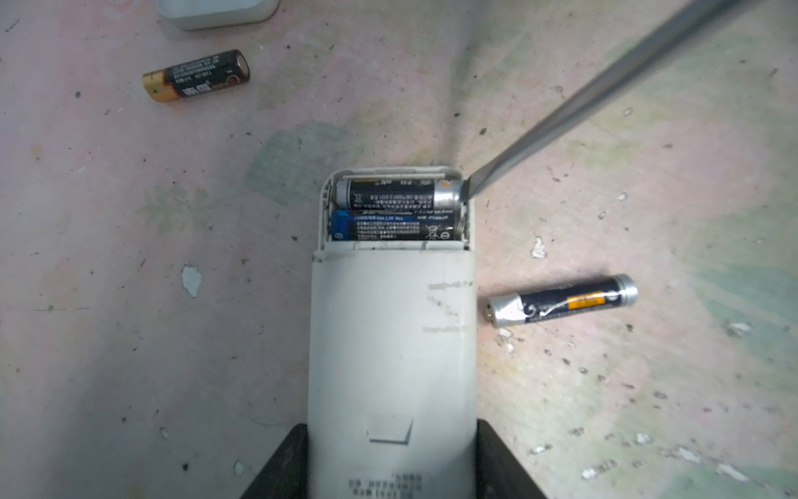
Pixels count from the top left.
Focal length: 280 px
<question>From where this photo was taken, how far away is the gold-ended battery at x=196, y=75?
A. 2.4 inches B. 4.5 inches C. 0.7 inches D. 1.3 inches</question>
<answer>B</answer>
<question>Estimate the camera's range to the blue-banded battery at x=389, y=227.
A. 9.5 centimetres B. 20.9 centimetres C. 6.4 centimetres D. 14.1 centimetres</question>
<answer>A</answer>
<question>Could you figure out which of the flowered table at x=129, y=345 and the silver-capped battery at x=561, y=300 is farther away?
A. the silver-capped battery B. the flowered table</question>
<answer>B</answer>
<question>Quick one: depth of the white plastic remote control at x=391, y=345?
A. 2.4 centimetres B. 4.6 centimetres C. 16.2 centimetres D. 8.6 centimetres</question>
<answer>D</answer>
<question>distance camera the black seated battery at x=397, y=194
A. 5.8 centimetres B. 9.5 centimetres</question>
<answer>B</answer>
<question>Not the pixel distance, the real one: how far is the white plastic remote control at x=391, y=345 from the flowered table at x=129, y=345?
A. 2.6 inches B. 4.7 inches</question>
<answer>B</answer>
